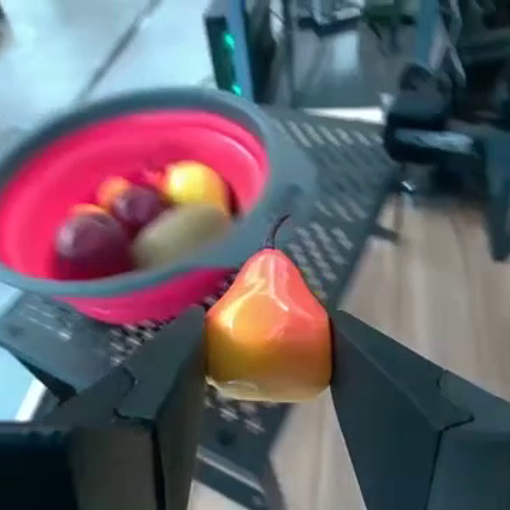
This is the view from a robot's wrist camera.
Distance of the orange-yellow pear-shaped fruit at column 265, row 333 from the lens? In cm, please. 9.4 cm.
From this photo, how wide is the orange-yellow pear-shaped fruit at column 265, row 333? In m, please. 0.027 m.
